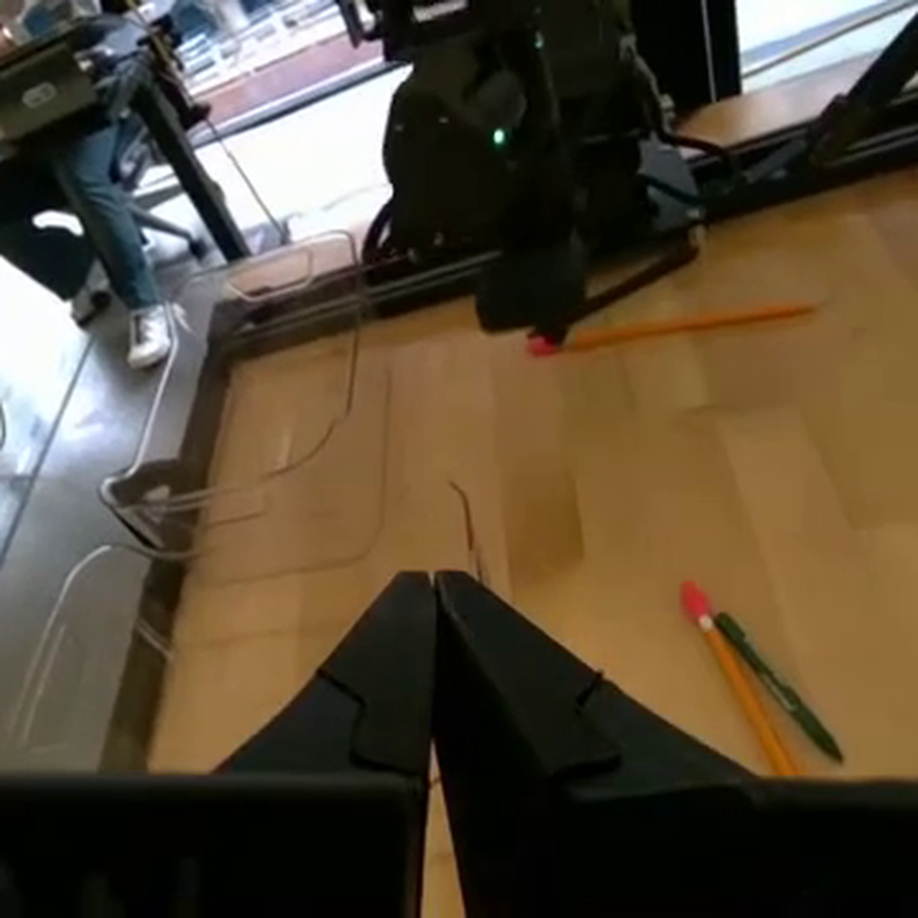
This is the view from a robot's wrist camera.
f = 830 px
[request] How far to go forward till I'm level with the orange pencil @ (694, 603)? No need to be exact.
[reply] The along-axis distance from the fingertips to the orange pencil @ (694, 603) works out to 297 mm.
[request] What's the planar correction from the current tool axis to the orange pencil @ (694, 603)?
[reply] Aligning the claw with the orange pencil @ (694, 603) in gripper coordinates takes 170 mm right and 164 mm down.
